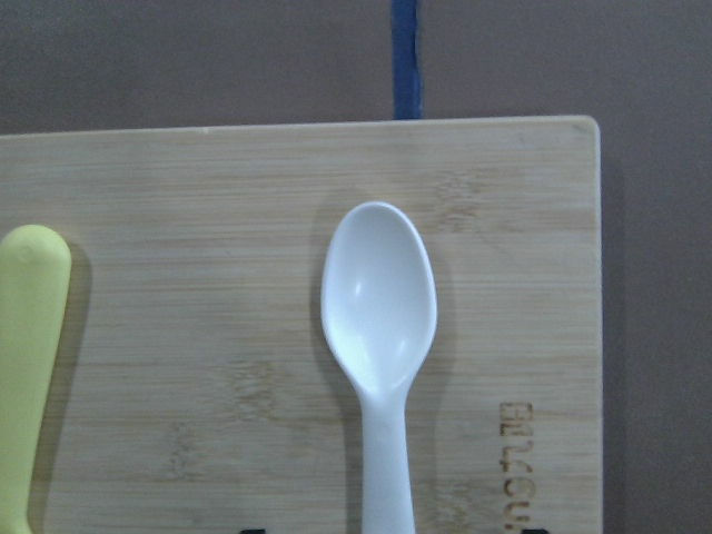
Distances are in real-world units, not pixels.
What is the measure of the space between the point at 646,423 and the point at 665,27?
0.13m

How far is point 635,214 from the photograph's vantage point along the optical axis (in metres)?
0.17

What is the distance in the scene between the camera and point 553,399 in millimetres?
161

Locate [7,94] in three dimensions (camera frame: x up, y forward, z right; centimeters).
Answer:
(6.0, 17.5, -11.9)

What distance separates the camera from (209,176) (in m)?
0.17

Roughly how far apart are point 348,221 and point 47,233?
96 mm

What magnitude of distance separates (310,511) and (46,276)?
11.2 cm

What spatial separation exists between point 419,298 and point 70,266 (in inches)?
4.41

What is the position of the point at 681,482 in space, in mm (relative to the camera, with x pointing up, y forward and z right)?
(-71, 172, 109)

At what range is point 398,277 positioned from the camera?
158mm

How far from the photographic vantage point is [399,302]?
15.7 centimetres

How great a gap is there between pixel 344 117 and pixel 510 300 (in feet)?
0.26

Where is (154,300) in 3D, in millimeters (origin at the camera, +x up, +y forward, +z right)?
(-10, 167, -65)

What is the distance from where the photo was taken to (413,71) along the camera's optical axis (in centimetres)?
17.3

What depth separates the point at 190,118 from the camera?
6.87 inches

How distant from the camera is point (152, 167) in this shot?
16.5cm

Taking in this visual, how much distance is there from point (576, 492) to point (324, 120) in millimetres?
144

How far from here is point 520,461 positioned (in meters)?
0.16
